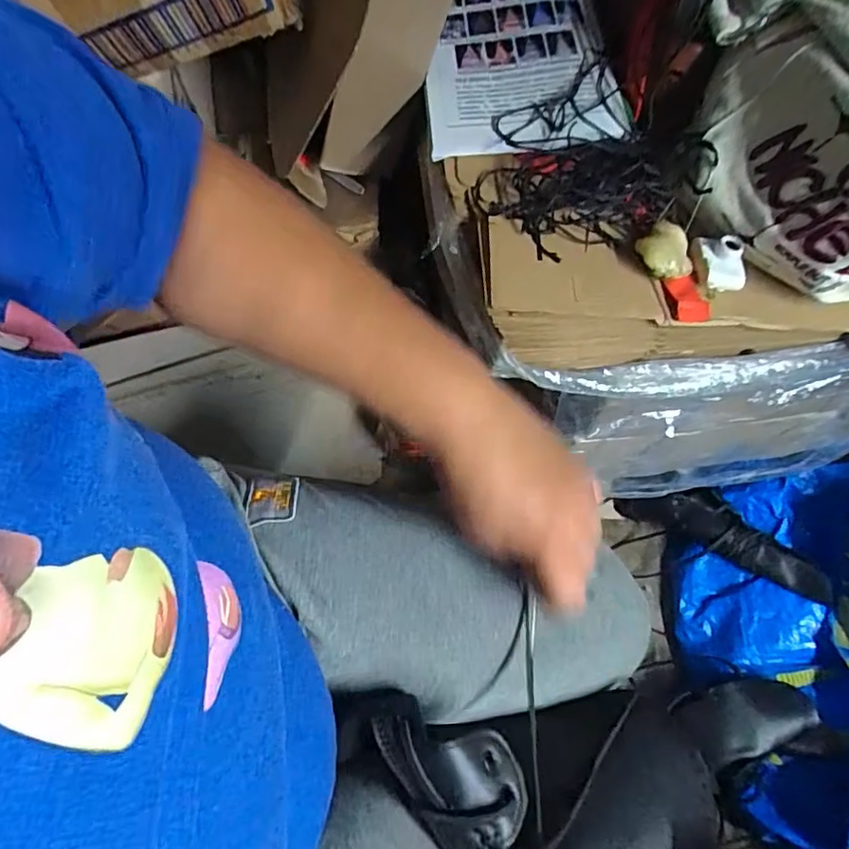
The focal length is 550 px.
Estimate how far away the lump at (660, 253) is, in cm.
40.1
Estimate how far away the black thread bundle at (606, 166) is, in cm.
42.4
